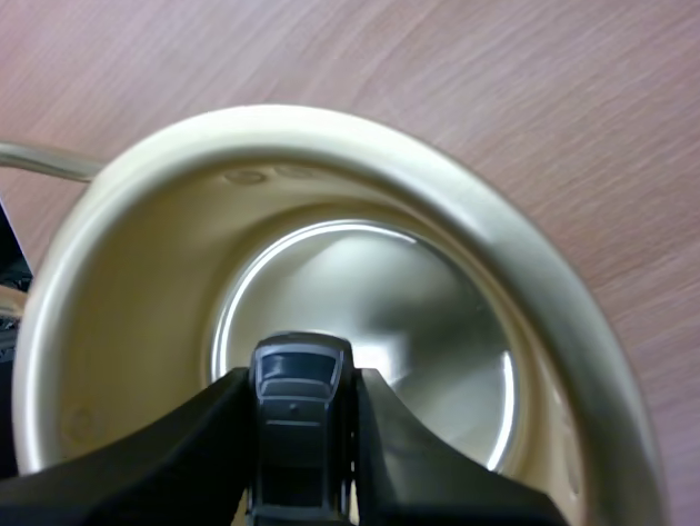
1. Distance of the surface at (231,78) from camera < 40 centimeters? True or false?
True.
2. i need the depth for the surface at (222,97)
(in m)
0.174 meters.
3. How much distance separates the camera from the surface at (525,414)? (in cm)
13.7 centimeters.
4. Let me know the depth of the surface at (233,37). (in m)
0.170 meters.
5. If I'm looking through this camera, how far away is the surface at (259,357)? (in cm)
10.4 centimeters.
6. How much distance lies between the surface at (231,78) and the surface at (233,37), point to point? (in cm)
1.6 centimeters.
